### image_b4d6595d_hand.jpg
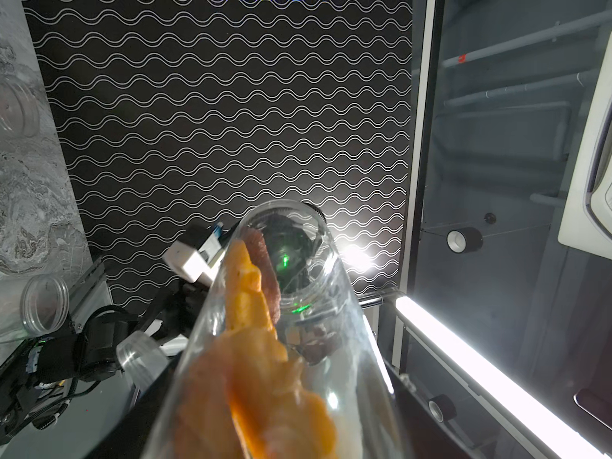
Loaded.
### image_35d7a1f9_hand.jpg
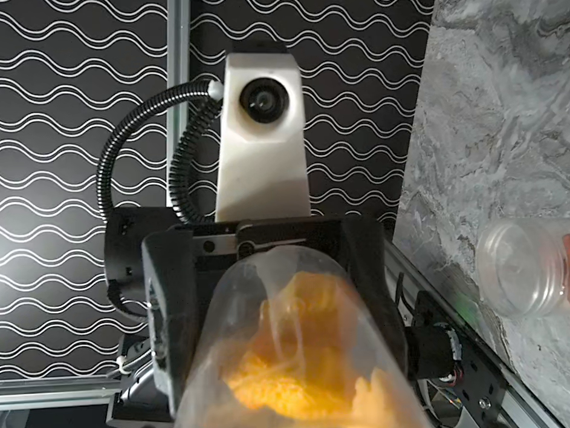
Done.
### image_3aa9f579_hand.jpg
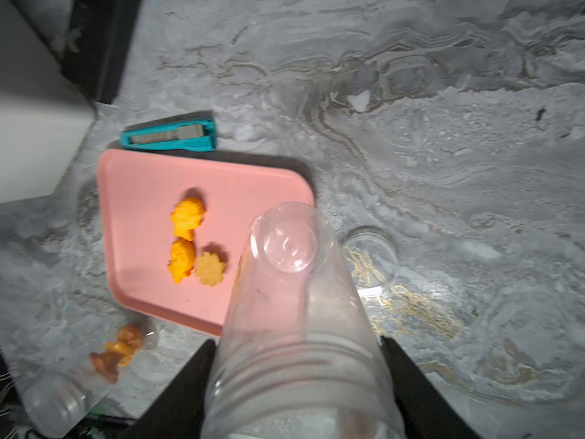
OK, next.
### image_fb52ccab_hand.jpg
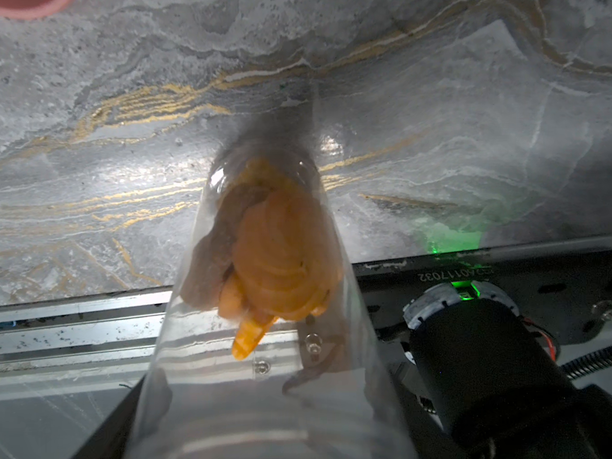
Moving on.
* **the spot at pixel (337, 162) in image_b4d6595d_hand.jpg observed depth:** 768 millimeters
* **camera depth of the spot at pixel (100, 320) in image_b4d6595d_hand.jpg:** 388 millimeters
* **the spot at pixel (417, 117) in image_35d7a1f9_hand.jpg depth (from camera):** 659 millimeters
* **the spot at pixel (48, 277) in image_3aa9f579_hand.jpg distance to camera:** 453 millimeters
